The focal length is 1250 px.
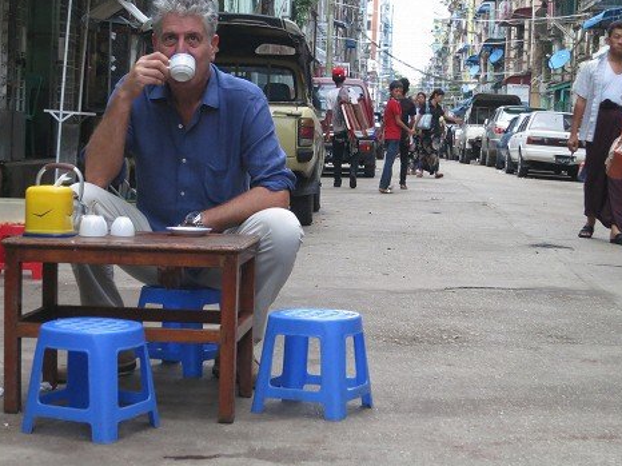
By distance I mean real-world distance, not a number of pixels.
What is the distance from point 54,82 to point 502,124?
2096 centimetres

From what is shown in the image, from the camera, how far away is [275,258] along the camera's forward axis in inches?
195

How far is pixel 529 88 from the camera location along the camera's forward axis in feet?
224

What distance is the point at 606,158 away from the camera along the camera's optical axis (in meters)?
11.8

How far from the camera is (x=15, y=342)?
14.9 ft

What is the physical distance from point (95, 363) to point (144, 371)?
28 centimetres

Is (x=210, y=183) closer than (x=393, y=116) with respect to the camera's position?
Yes

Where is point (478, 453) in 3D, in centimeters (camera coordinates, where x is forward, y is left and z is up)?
(424, -56, -74)

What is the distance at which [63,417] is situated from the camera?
4.25 metres

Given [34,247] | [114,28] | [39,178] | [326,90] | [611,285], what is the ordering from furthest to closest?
[326,90]
[114,28]
[611,285]
[39,178]
[34,247]

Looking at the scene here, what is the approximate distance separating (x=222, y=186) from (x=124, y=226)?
694 mm

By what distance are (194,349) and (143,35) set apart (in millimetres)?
9228

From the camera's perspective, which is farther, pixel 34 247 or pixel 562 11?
pixel 562 11

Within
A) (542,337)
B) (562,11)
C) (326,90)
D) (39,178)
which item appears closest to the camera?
(39,178)

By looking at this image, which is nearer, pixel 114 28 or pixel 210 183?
pixel 210 183

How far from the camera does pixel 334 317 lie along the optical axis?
15.8ft

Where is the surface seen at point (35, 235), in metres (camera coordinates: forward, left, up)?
(4.58, 1.01, -0.01)

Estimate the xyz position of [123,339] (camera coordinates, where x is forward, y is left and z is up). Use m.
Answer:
(4.30, 0.64, -0.37)

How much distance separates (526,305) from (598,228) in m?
6.37

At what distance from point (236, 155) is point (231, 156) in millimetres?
27

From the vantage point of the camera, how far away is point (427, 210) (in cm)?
1604

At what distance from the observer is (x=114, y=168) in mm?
5123

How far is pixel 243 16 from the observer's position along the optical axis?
13669 millimetres
